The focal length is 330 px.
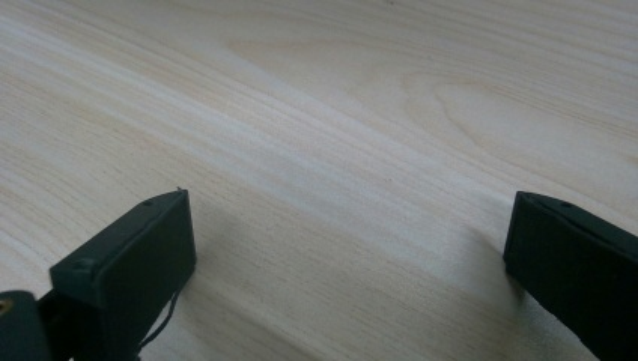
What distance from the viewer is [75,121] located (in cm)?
12.2

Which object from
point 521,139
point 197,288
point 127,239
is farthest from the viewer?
point 521,139

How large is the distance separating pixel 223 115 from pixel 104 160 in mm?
44

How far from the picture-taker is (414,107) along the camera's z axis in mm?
123

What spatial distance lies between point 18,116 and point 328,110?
0.385 feet

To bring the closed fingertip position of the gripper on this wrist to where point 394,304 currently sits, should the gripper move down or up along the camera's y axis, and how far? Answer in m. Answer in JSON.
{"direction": "down", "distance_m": 0.028}

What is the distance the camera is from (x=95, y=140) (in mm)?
118

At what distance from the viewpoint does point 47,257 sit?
0.10m

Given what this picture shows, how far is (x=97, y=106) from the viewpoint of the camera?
0.411 ft

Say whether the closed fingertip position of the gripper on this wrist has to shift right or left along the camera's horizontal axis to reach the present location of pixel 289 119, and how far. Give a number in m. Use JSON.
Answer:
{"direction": "left", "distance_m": 0.019}

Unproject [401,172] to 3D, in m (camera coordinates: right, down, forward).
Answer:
(0.028, -0.003, 0.111)

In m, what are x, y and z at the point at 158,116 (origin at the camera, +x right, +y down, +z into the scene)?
(-0.060, -0.024, 0.123)

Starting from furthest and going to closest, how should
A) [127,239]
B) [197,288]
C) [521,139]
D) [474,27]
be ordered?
[474,27] → [521,139] → [197,288] → [127,239]

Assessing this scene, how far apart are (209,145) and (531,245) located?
101mm

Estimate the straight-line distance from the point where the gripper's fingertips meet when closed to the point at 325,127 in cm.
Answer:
2.8

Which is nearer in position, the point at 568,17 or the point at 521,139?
the point at 521,139

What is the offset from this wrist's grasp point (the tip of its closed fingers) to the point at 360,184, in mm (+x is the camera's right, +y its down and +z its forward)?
(5, -5, -3)

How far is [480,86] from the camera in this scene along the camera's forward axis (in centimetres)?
12.8

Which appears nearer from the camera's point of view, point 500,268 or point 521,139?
point 500,268

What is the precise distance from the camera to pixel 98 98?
0.13m

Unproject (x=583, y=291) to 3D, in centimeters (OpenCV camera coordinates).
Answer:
(5.2, 2.2, 6.4)

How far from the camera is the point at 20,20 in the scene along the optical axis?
0.486ft

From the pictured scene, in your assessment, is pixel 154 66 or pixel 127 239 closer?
pixel 127 239

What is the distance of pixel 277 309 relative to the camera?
92mm

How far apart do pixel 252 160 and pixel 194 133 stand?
2.5 centimetres

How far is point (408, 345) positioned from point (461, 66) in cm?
10.7
